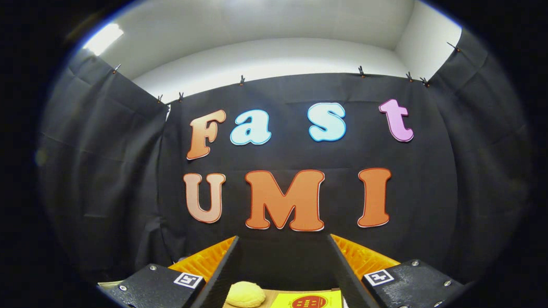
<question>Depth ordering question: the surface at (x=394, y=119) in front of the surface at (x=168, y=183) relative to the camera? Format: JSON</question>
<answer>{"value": true}</answer>
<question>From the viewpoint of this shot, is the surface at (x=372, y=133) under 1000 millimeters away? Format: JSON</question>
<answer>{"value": true}</answer>
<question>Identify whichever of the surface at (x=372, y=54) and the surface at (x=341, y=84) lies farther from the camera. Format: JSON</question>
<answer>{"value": "surface at (x=372, y=54)"}</answer>
